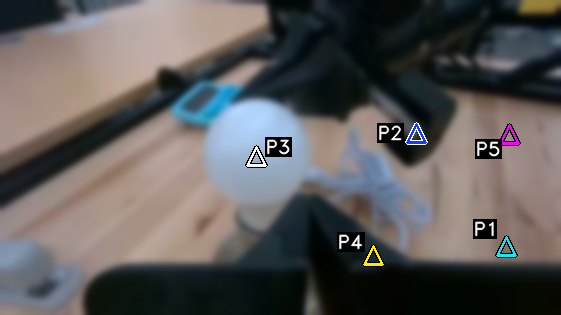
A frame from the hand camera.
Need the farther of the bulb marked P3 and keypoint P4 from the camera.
bulb marked P3
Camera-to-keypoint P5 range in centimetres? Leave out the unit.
38.2
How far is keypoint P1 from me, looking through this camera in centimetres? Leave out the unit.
24.7
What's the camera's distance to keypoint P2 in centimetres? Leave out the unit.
18.1
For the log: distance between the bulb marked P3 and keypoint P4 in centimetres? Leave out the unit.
9.0
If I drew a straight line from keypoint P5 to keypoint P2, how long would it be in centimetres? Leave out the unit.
30.1
